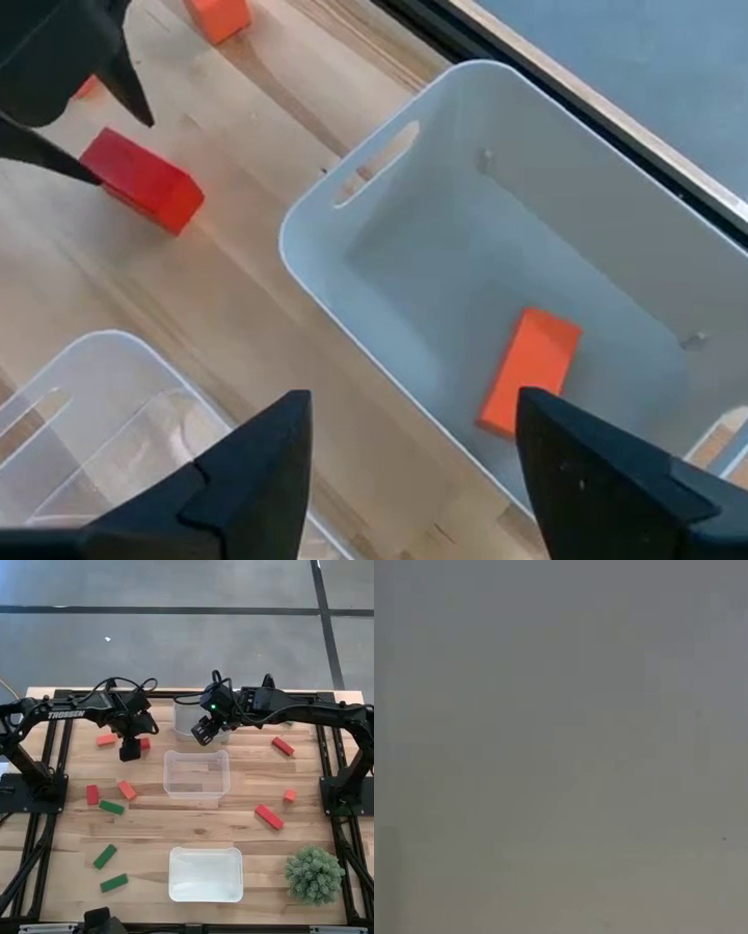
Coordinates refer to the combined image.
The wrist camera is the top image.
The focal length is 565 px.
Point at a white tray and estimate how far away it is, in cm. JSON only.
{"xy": [374, 296], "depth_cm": 31.3}
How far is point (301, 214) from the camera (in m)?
0.251
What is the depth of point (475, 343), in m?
0.303
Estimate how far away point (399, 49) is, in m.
0.359
